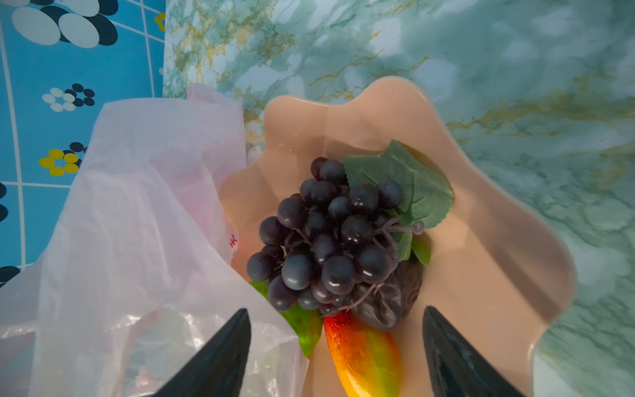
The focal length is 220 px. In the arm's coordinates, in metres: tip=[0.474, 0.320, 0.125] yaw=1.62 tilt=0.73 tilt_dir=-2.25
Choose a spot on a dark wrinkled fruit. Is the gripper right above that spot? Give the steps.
Dark wrinkled fruit: pixel (395, 299)
Where the gripper would land: (369, 287)
Gap right in the picture: about 0.008 m
Gap up in the picture: about -0.012 m
Picture right, in the arm's axes = (cos(yaw), sin(yaw)) = (cos(1.62), sin(1.62)) = (-0.049, 0.999)
Picture up, in the arm's axes = (-sin(yaw), cos(yaw)) = (-0.999, -0.049)
Move = gap right * picture right + gap up * picture up = 0.008 * (-0.049, 0.999) + (-0.012) * (-0.999, -0.049) = (0.012, 0.009) m
Goal = tip + move = (0.474, 0.320) + (0.012, 0.009) = (0.486, 0.329) m
Distance to move = sqrt(0.012^2 + 0.009^2) = 0.015 m
Lined up (within 0.02 m)? 0.015 < 0.02, so yes
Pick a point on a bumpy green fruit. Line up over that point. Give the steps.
Bumpy green fruit: pixel (302, 327)
Where the gripper would land: (369, 287)
Gap right in the picture: about -0.057 m
Gap up in the picture: about -0.043 m
Picture right, in the arm's axes = (cos(yaw), sin(yaw)) = (cos(1.62), sin(1.62)) = (-0.049, 0.999)
Picture up, in the arm's axes = (-sin(yaw), cos(yaw)) = (-0.999, -0.049)
Move = gap right * picture right + gap up * picture up = -0.057 * (-0.049, 0.999) + (-0.043) * (-0.999, -0.049) = (0.046, -0.055) m
Goal = tip + move = (0.474, 0.320) + (0.046, -0.055) = (0.520, 0.265) m
Distance to move = sqrt(0.046^2 + (-0.055)^2) = 0.072 m
Lined up to begin with (within 0.02 m)? 0.072 >= 0.02, so no
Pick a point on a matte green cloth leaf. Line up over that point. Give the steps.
Matte green cloth leaf: pixel (412, 193)
Where the gripper would land: (369, 287)
Gap right in the picture: about 0.018 m
Gap up in the picture: about 0.050 m
Picture right, in the arm's axes = (cos(yaw), sin(yaw)) = (cos(1.62), sin(1.62)) = (-0.049, 0.999)
Picture up, in the arm's axes = (-sin(yaw), cos(yaw)) = (-0.999, -0.049)
Move = gap right * picture right + gap up * picture up = 0.018 * (-0.049, 0.999) + 0.050 * (-0.999, -0.049) = (-0.051, 0.016) m
Goal = tip + move = (0.474, 0.320) + (-0.051, 0.016) = (0.423, 0.336) m
Distance to move = sqrt((-0.051)^2 + 0.016^2) = 0.053 m
Lined up to begin with (within 0.02 m)? 0.053 >= 0.02, so no
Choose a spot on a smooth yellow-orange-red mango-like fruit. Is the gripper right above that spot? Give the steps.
Smooth yellow-orange-red mango-like fruit: pixel (364, 357)
Where the gripper would land: (369, 287)
Gap right in the picture: about -0.013 m
Gap up in the picture: about -0.054 m
Picture right, in the arm's axes = (cos(yaw), sin(yaw)) = (cos(1.62), sin(1.62)) = (-0.049, 0.999)
Picture up, in the arm's axes = (-sin(yaw), cos(yaw)) = (-0.999, -0.049)
Move = gap right * picture right + gap up * picture up = -0.013 * (-0.049, 0.999) + (-0.054) * (-0.999, -0.049) = (0.055, -0.010) m
Goal = tip + move = (0.474, 0.320) + (0.055, -0.010) = (0.529, 0.310) m
Distance to move = sqrt(0.055^2 + (-0.010)^2) = 0.056 m
Lined up (within 0.02 m)? 0.056 >= 0.02, so no
